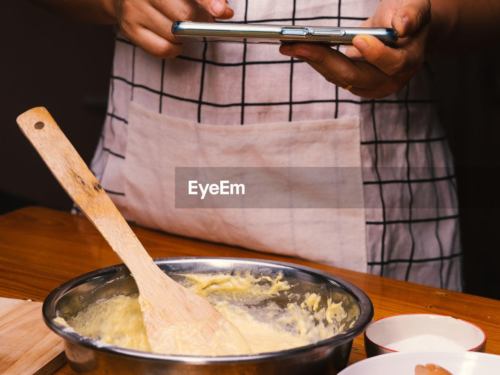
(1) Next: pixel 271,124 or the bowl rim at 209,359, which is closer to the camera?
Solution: The bowl rim at 209,359.
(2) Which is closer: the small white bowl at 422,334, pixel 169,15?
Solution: The small white bowl at 422,334.
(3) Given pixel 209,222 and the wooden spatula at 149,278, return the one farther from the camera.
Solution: Pixel 209,222.
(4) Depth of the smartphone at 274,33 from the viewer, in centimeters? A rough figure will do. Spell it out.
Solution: Fifty-five centimetres.
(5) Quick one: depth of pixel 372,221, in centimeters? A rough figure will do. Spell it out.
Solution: Seventy-seven centimetres.
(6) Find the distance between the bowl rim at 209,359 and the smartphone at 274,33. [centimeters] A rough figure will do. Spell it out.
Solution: Twenty-five centimetres.
